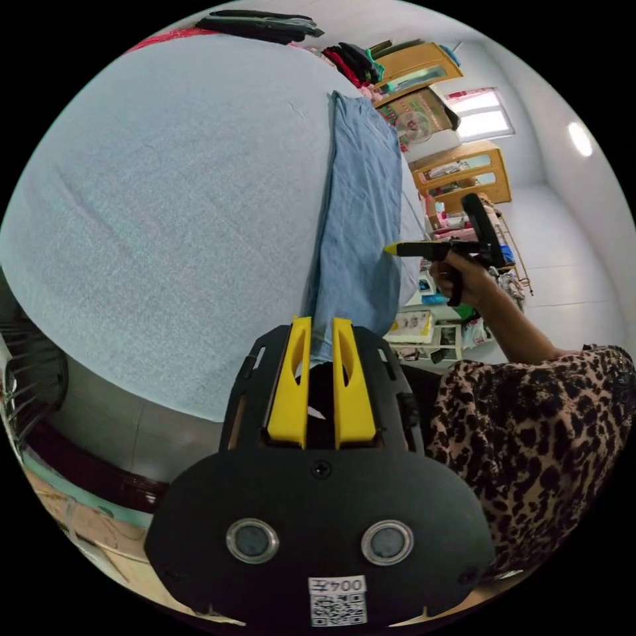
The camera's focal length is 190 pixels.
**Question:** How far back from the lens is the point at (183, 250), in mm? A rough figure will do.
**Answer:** 113 millimeters

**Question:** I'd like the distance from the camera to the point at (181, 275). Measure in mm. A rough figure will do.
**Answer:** 114 millimeters

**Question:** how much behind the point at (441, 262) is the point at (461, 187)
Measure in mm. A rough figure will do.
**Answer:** 1795 millimeters

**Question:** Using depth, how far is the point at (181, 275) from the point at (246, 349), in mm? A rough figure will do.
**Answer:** 79 millimeters

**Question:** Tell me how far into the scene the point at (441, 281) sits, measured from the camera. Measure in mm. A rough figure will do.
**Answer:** 261 millimeters

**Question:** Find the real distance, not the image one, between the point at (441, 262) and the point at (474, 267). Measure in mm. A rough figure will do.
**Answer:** 54 millimeters

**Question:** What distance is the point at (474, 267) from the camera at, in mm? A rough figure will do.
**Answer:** 216 millimeters

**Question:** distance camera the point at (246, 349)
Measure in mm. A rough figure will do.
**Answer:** 150 millimeters

